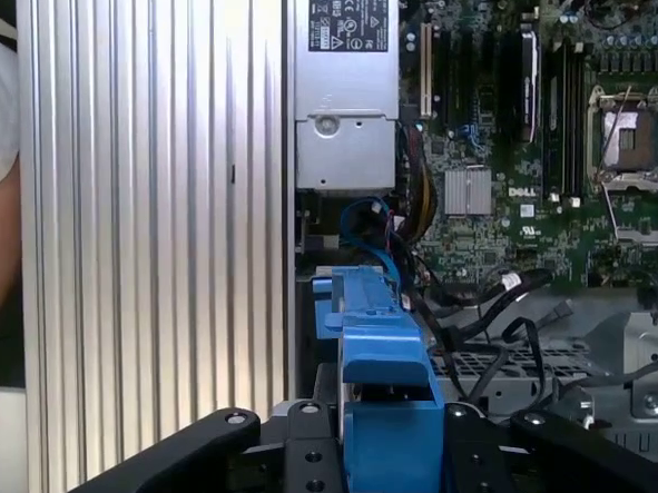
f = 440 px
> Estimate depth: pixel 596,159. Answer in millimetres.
~415 millimetres
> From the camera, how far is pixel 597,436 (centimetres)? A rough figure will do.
~10 centimetres
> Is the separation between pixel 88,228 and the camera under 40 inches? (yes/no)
Yes
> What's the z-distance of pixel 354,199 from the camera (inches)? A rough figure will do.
~14 inches
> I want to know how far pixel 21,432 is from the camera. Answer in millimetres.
~557 millimetres
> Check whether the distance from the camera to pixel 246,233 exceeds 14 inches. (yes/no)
Yes
